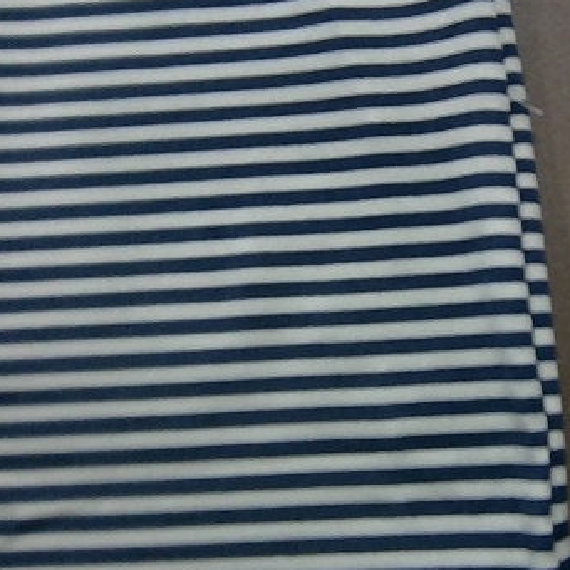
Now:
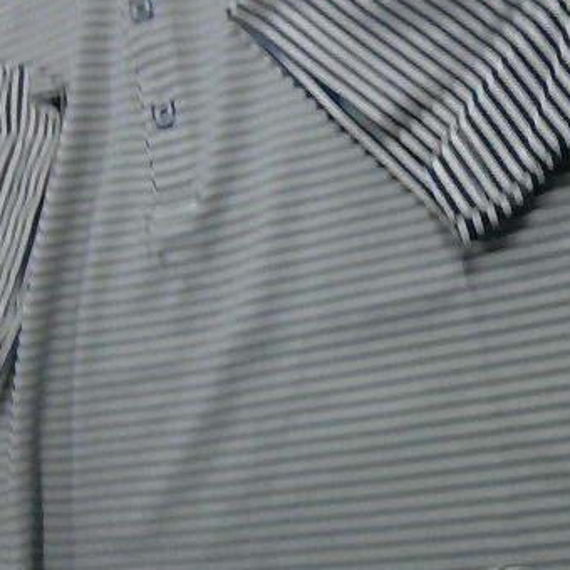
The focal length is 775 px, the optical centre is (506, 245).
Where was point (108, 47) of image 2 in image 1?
out of view
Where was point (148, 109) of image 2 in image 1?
out of view
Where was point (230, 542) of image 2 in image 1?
out of view
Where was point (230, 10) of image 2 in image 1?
out of view
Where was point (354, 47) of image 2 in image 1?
out of view
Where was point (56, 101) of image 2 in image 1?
out of view
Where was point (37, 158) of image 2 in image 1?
out of view
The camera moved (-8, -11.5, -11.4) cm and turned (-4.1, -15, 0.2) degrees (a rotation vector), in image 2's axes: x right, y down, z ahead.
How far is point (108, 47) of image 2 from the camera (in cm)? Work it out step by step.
In image 1: out of view, so can't triangulate
Estimated depth ≈ 37.4 cm
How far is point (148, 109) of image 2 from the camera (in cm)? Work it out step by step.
In image 1: out of view, so can't triangulate
Estimated depth ≈ 36.1 cm
